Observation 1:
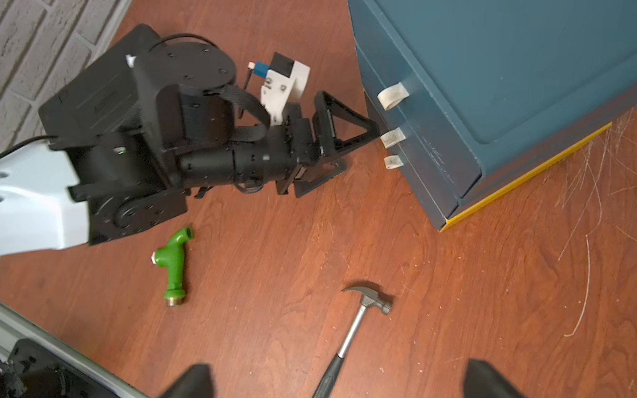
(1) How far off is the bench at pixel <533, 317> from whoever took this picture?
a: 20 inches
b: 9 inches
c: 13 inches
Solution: c: 13 inches
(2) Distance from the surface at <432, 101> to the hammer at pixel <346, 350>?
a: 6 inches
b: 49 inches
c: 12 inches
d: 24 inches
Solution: c: 12 inches
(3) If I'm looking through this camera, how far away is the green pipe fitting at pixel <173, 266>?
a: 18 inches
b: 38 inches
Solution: a: 18 inches
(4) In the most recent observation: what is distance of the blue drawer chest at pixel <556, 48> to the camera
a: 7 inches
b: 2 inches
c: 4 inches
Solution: a: 7 inches
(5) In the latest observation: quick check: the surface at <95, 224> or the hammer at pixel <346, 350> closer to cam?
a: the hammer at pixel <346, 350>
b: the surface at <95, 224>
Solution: b: the surface at <95, 224>
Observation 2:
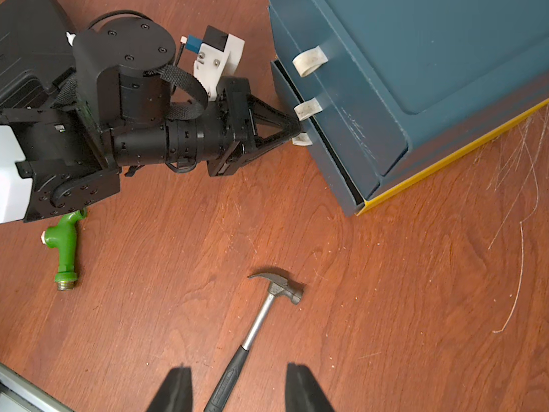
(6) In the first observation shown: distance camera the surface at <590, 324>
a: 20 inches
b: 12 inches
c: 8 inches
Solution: b: 12 inches
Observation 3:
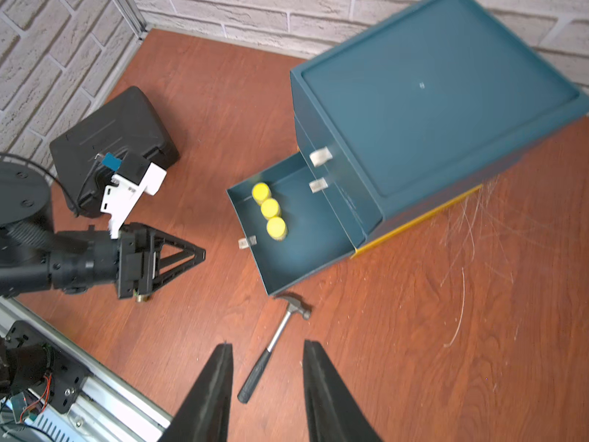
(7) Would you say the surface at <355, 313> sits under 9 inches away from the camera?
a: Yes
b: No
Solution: b: No
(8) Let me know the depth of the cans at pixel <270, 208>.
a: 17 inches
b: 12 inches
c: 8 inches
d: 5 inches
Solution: a: 17 inches
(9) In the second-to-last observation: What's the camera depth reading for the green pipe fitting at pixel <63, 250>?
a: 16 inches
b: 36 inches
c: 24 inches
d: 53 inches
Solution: a: 16 inches
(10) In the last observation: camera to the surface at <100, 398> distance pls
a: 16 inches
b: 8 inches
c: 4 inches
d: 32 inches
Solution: a: 16 inches
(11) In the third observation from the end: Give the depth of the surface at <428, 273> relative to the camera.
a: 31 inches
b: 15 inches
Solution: b: 15 inches
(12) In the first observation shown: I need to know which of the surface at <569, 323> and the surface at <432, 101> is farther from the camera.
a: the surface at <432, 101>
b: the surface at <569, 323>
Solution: b: the surface at <569, 323>
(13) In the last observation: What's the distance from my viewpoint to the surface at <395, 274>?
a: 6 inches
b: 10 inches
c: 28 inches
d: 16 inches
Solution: d: 16 inches
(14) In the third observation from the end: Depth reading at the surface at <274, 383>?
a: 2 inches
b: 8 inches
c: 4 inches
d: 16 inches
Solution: d: 16 inches
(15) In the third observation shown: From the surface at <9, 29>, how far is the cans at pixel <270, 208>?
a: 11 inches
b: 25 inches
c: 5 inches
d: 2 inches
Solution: b: 25 inches
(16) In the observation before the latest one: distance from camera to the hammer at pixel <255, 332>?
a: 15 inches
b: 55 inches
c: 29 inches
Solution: a: 15 inches
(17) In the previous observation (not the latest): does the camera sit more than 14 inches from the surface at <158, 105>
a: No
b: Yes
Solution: a: No
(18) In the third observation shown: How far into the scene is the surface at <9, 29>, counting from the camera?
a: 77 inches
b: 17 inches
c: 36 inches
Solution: b: 17 inches
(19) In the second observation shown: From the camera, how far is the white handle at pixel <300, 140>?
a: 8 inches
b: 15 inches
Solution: b: 15 inches
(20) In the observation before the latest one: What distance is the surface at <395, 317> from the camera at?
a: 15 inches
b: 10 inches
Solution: a: 15 inches
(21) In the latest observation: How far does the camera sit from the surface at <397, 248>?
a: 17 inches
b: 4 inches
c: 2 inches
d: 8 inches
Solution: a: 17 inches
